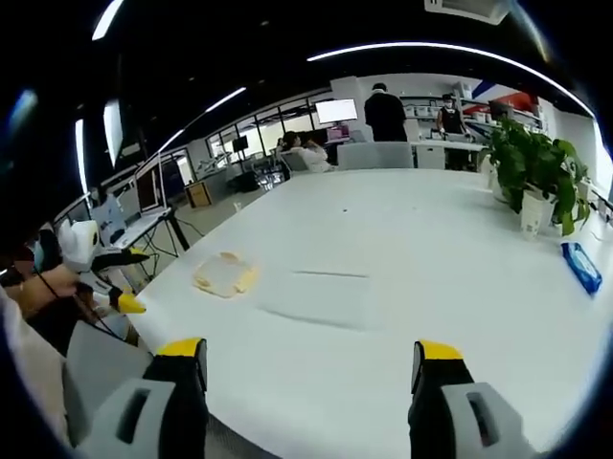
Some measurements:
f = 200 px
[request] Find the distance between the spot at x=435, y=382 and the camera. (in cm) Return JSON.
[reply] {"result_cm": 5.5}
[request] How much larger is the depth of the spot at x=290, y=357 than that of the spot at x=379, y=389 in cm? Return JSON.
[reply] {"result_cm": 6.7}
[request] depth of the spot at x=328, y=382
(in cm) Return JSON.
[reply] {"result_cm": 19.8}
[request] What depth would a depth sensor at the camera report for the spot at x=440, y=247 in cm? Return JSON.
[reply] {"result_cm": 35.8}
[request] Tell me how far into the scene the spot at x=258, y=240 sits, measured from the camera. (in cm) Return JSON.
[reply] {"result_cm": 56.2}
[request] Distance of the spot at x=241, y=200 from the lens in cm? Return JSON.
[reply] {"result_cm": 415.8}
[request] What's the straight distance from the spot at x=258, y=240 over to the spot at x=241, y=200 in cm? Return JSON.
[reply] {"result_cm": 394.1}
